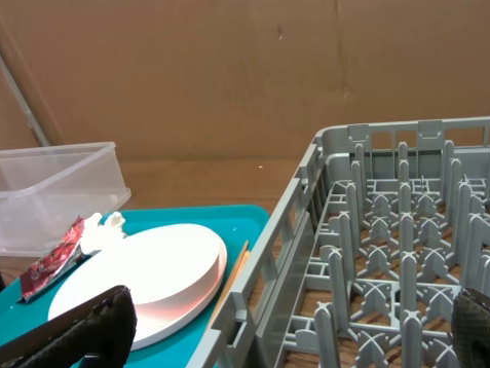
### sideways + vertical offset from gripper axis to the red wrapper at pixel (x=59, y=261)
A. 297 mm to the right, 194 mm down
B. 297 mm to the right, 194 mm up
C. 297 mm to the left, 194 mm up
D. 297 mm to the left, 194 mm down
D. 297 mm to the left, 194 mm down

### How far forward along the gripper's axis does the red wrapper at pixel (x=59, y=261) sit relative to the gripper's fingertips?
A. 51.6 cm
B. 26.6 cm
B. 26.6 cm

